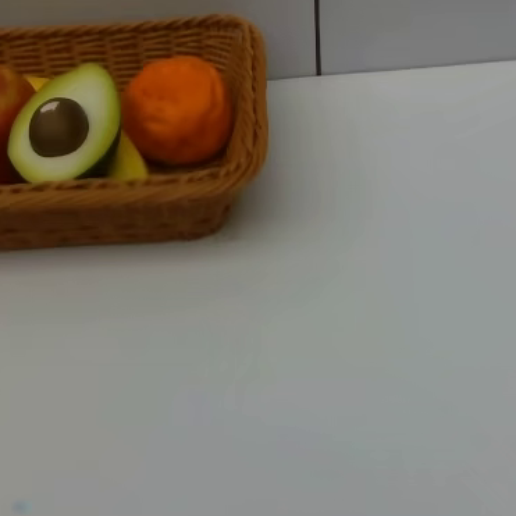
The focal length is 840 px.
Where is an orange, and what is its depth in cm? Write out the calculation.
Location: (175, 102)
Edge pixels: (178, 57), (178, 164)
Apparent size = 164 - 57 = 107 px
Physical size ≈ 7.1 cm
Depth = focal length × physical size / apparent size = 840 × 7.1 / 107 = 55.7 cm
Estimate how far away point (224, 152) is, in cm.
59.0
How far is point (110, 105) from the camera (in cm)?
52.4
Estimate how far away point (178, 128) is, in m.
0.56
